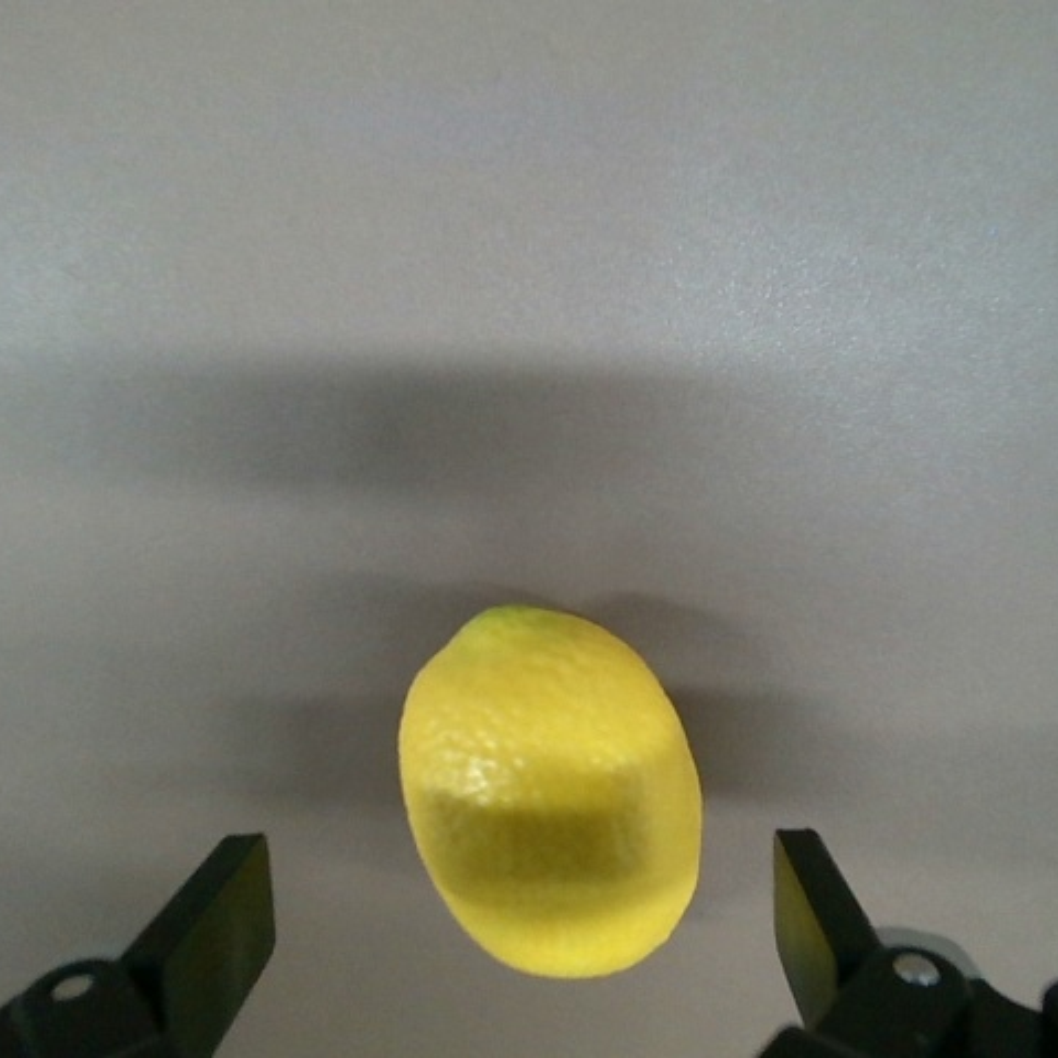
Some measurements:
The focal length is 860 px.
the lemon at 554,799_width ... 57 mm
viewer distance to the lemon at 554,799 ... 155 mm
